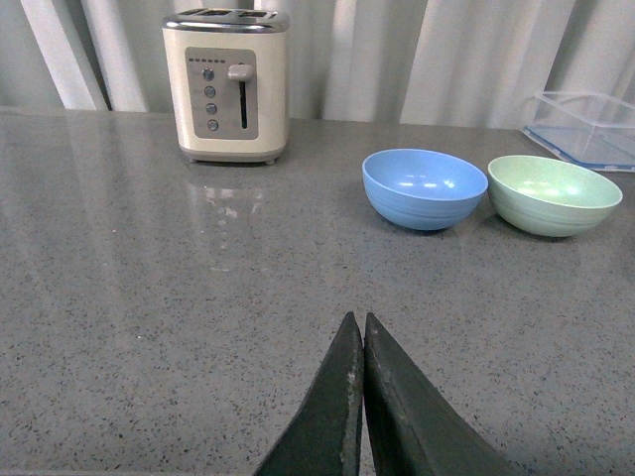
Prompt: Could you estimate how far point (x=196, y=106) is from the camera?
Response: 49.8 cm

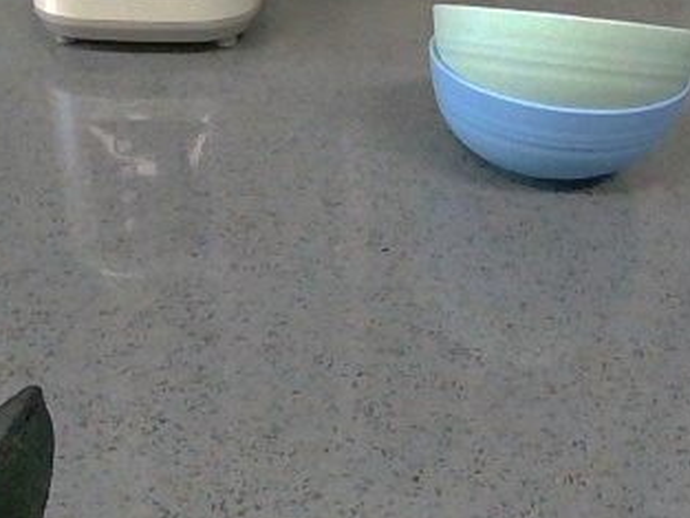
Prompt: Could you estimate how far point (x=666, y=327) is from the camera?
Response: 36.0 cm

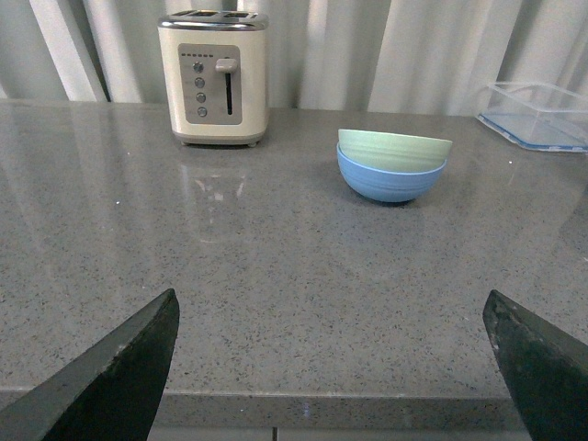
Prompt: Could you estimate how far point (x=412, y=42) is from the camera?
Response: 73.0 cm

